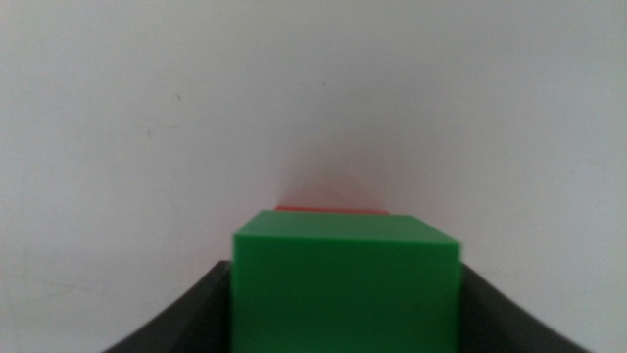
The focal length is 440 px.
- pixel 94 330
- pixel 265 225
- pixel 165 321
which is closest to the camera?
pixel 165 321

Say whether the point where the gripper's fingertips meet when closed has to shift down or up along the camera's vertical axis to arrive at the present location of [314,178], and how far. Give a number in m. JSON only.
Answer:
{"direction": "up", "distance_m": 0.032}

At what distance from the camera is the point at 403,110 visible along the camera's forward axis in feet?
0.635

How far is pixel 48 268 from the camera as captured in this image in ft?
0.612

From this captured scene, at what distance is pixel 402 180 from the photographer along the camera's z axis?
19.3 centimetres

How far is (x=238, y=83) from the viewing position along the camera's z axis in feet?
0.629

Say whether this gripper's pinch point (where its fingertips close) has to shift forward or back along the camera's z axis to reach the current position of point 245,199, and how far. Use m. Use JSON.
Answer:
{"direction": "forward", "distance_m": 0.071}

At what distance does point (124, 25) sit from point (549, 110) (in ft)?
0.615

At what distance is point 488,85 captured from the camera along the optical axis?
0.195 metres

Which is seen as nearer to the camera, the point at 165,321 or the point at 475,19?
the point at 165,321

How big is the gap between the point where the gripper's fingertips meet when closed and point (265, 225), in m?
0.032

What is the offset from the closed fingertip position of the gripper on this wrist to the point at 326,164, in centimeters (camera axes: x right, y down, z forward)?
(0.1, -3.8, 7.3)

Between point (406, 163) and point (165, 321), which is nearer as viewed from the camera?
point (165, 321)

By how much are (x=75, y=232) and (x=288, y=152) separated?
9.6cm

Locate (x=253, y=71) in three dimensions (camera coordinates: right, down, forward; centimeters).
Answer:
(-2.3, -4.7, 19.2)

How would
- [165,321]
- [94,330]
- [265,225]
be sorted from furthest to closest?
[94,330]
[265,225]
[165,321]

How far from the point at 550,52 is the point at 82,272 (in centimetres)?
22.3

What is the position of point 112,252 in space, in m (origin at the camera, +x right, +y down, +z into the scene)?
(-0.082, 0.031, 0.188)

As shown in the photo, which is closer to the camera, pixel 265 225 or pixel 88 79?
pixel 265 225

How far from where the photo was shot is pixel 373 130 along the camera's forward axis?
0.193m

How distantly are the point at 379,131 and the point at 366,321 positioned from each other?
0.107m

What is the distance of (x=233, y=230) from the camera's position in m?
0.189

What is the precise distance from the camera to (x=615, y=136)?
0.196m

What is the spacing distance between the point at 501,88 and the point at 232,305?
15.4 cm

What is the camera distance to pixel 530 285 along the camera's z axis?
0.637 feet

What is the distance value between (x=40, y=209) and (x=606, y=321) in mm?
249

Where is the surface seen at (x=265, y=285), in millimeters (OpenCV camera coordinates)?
(-9, 24, 101)
